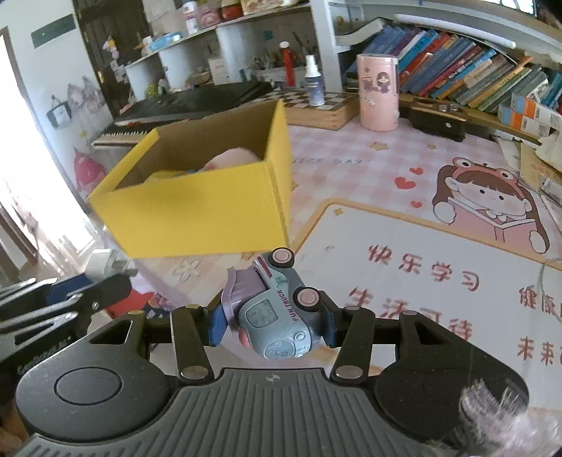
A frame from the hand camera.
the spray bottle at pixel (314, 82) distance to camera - 18.8 in
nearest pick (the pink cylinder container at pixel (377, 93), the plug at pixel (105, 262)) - The plug
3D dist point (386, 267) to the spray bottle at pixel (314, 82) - 16.4 in
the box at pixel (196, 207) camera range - 10.4 in
